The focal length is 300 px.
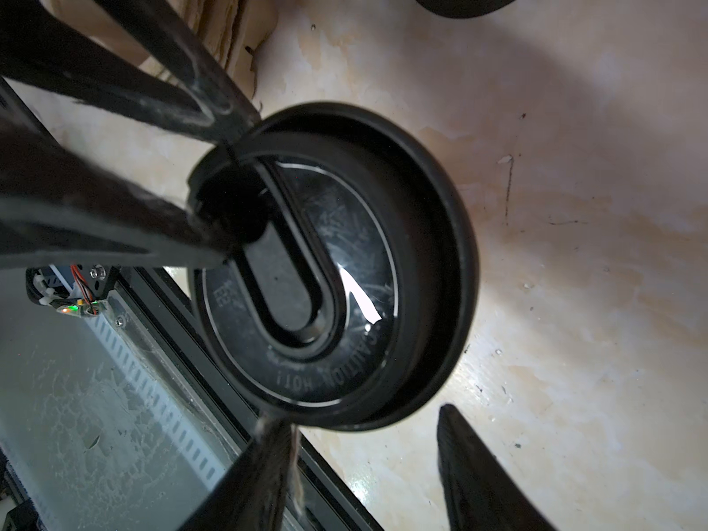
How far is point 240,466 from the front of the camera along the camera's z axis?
0.073 metres

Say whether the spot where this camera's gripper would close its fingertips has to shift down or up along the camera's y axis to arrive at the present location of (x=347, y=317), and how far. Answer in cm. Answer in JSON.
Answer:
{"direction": "up", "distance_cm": 3.5}

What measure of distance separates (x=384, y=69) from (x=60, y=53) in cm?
14.5

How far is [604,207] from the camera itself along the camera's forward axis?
0.461 ft

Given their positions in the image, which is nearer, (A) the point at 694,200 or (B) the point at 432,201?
(B) the point at 432,201

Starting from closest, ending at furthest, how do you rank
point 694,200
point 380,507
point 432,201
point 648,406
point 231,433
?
point 432,201, point 694,200, point 648,406, point 380,507, point 231,433

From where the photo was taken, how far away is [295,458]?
0.103m

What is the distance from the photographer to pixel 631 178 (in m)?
0.134

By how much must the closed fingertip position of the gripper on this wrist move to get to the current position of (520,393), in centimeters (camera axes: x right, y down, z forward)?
(9.4, 2.2, 7.5)

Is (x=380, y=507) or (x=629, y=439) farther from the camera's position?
(x=380, y=507)

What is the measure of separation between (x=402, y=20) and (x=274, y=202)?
15.6 cm

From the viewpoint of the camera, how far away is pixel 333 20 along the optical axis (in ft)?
0.588

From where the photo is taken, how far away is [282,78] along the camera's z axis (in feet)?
0.658

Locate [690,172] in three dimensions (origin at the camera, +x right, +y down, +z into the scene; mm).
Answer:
(149, -39, 126)

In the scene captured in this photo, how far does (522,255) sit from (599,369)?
6.7 centimetres

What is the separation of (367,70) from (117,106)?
13.5cm

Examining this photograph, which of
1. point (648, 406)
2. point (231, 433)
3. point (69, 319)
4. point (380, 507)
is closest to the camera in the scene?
point (648, 406)

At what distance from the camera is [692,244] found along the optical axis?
0.426 feet

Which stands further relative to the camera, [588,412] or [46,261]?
[588,412]

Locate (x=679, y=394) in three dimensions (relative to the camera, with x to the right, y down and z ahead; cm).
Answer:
(15.7, 5.8, 14.1)

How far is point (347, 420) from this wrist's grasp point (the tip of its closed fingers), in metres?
0.024

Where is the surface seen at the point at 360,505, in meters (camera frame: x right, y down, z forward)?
(0.005, 0.170, 0.233)

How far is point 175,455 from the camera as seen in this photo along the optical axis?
0.314 metres

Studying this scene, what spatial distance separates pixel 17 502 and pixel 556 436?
778 millimetres

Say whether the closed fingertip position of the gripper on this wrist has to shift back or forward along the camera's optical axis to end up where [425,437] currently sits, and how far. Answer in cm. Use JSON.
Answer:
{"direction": "forward", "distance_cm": 10.5}

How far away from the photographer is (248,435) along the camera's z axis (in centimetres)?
26.9

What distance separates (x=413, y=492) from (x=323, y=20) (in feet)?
0.982
